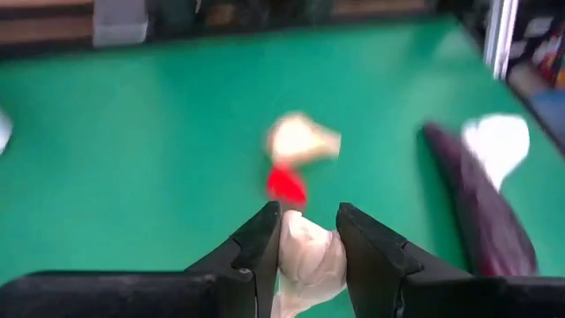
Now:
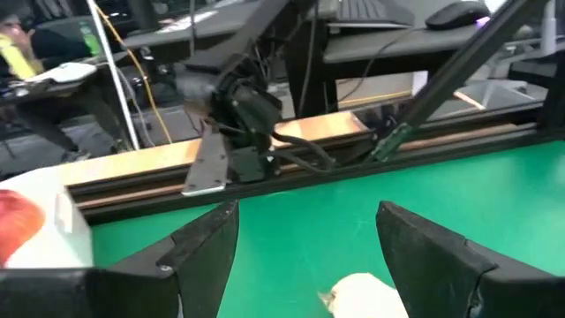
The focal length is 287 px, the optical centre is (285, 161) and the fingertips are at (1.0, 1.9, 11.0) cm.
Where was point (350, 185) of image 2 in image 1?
[280, 45]
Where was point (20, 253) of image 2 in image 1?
out of view
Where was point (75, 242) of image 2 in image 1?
out of view
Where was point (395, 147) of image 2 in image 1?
[326, 10]
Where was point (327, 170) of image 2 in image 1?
[259, 25]
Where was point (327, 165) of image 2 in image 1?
[259, 20]
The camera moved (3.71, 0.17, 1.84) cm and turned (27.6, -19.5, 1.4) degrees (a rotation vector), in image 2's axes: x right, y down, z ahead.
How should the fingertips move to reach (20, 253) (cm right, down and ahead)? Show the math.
Same point in image 1: out of view, so can't triangulate
Depth by eye ≈ 22.0 cm
Right of the camera ≈ -20.6 cm
Down from the camera ≈ 7.1 cm
From the fingertips = (right, down, depth) - fingertips = (-20.6, 7.1, 22.0) - (1.0, 1.9, 11.0) = (-21.6, 5.2, 11.0) cm
Would the fingertips close on that exact spot? no
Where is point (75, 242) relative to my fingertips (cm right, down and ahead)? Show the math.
Same point in image 1: out of view, so can't triangulate
Depth by eye ≈ 26.8 cm
Right of the camera ≈ -19.9 cm
Down from the camera ≈ 7.6 cm
From the fingertips = (right, down, depth) - fingertips = (-19.9, 7.6, 26.8) - (1.0, 1.9, 11.0) = (-20.9, 5.7, 15.8) cm
Would the fingertips close on that exact spot? no
